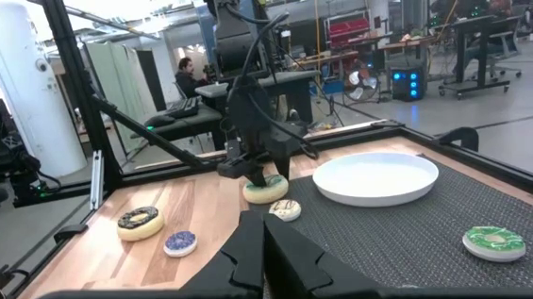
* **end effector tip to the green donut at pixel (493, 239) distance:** 34.0cm
